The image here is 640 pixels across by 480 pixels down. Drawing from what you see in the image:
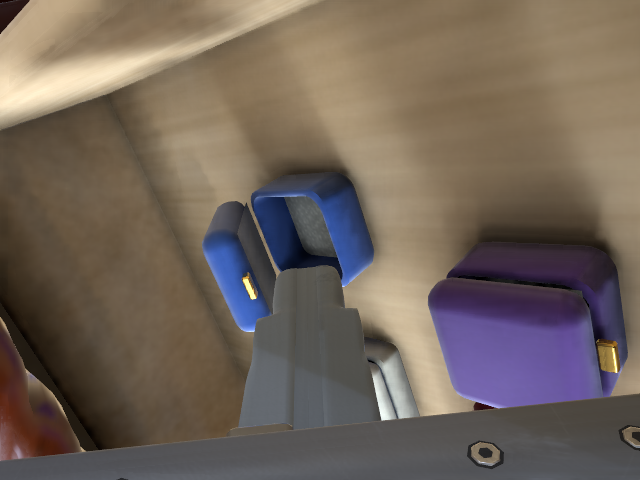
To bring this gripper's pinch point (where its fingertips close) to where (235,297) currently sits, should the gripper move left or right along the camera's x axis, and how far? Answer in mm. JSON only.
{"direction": "left", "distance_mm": 29}

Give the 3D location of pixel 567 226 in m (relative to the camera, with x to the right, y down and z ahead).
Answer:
(0.077, -0.004, 0.153)

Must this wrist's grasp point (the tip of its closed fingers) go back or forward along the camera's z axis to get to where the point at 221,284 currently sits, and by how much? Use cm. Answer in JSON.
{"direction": "forward", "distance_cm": 2.5}

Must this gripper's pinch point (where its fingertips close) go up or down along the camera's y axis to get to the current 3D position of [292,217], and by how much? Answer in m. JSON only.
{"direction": "up", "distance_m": 0.029}

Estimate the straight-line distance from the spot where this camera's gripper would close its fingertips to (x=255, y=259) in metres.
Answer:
0.045

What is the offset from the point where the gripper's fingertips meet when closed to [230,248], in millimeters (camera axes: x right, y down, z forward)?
(-30, -15, 19)

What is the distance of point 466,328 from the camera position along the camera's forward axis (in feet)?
0.491

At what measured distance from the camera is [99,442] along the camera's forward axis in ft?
1.055

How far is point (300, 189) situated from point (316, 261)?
0.164ft

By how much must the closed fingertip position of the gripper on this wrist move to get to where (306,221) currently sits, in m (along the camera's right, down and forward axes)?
(-0.003, -0.027, 0.069)

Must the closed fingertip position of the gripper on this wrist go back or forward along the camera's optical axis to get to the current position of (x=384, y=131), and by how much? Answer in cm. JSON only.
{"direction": "forward", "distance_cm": 1.9}

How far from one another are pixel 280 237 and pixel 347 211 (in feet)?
0.154

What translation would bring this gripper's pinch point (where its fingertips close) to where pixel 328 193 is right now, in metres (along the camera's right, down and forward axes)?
(0.007, -0.036, 0.031)

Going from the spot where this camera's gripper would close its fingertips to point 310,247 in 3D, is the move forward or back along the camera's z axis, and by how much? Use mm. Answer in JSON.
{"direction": "forward", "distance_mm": 77}

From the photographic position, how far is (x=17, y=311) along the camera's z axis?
0.936 feet

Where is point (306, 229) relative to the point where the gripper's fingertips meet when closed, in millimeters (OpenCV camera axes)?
(-3, -23, 72)

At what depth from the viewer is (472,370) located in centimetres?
15.7

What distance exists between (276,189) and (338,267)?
0.148 feet

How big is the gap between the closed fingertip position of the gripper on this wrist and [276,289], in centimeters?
1.9

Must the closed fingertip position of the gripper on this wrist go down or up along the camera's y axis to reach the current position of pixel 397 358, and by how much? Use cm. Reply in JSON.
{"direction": "down", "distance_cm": 4.0}
